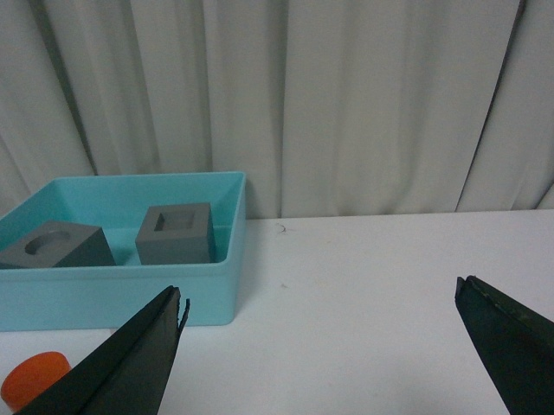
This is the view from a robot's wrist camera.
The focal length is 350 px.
**Question:** how far sideways is the orange cylinder near x=35, y=376 from the tool tip
[A] left by 20.9 cm
[B] right by 20.9 cm
**Answer:** A

**Question:** I need the approach-axis distance from the fingertips to the orange cylinder near x=35, y=376.
[A] 9.9 cm
[B] 21.7 cm
**Answer:** A

